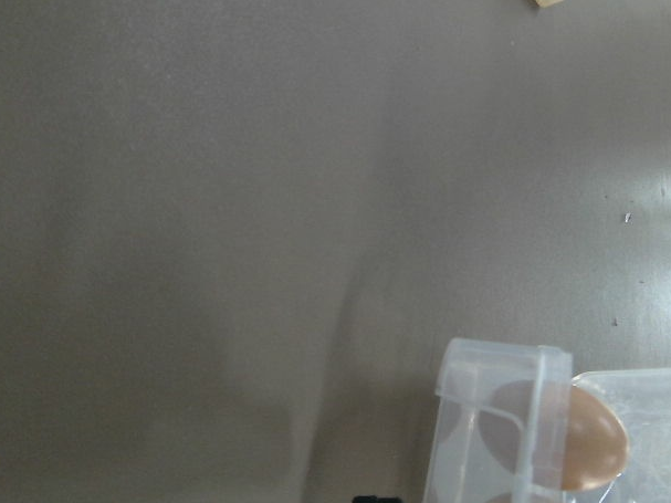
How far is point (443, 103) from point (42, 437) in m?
0.20

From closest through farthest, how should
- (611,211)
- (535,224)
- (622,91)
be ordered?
(535,224), (611,211), (622,91)

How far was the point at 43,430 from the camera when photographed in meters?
0.12

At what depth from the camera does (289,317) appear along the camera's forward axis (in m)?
0.17

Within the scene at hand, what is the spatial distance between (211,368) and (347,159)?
91 mm

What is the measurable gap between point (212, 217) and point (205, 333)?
34 mm

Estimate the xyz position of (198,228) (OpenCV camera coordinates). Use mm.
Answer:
(-40, -7, 151)

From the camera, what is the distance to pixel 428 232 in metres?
0.23

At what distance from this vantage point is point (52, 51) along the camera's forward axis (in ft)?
0.41

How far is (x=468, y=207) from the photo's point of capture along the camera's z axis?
0.831ft

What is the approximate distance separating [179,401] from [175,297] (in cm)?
2.9

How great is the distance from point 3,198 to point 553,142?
0.30 m

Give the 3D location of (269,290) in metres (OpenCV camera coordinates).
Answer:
(-0.022, 0.013, 0.168)

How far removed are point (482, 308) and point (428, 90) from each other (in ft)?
0.36

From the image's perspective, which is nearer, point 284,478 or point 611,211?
point 284,478

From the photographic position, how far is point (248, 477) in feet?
0.53

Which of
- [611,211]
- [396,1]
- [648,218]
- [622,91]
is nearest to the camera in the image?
[396,1]

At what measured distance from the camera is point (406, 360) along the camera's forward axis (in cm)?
21.5

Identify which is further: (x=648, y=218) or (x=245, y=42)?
(x=648, y=218)

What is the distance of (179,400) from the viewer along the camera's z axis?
0.14 m

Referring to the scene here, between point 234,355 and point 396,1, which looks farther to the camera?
point 396,1

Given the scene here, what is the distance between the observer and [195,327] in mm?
150

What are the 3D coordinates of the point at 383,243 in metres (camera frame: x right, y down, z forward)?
(0.019, -0.003, 0.208)
